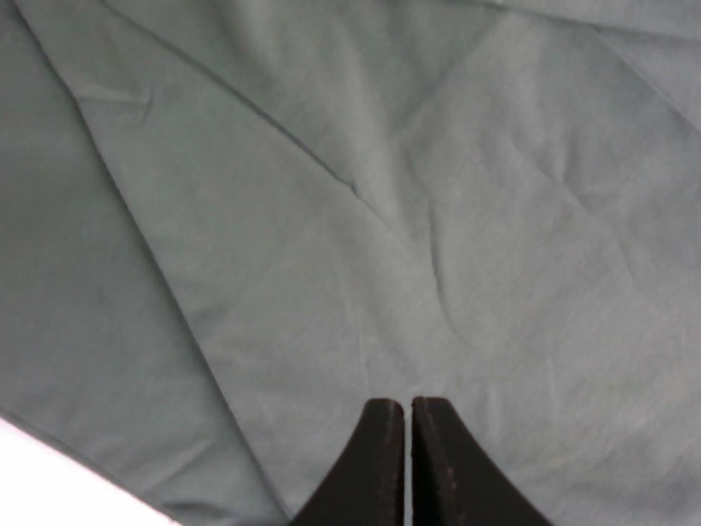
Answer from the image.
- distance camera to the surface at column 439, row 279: 229 mm
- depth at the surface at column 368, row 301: 231 mm
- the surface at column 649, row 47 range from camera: 224 mm
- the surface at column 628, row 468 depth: 208 mm
